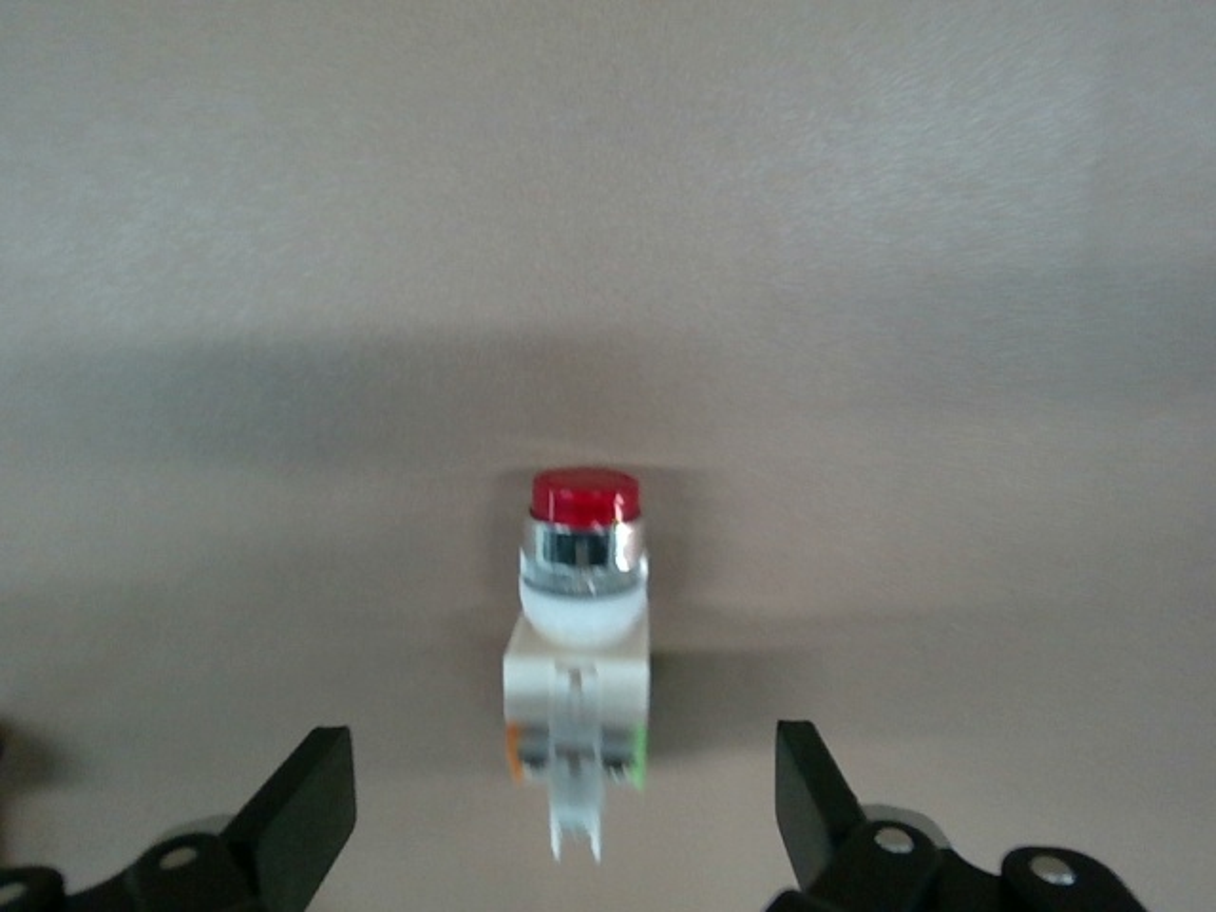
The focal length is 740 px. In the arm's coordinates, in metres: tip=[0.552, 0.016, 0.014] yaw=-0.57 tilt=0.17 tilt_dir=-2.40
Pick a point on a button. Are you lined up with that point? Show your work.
Button: pixel (580, 627)
Spot straight below the gripper: (567, 742)
Error right in the image ≈ 0.004 m
Error up in the image ≈ 0.030 m
Image right, in the arm's axes = (cos(yaw), sin(yaw)) = (cos(-0.57), sin(-0.57)) = (0.842, -0.540)
Image up, in the arm's axes = (-sin(yaw), cos(yaw)) = (0.540, 0.842)
Move = error right · image right + error up · image up = 0.004 · (0.842, -0.540) + 0.030 · (0.540, 0.842) = (0.020, 0.023) m
New position = tip + move = (0.552, 0.016) + (0.020, 0.023) = (0.572, 0.039) m
Distance to move = √(0.020² + 0.023²) = 0.030 m
Lined up (within 0.02 m)? 0.030 ≥ 0.02, so no
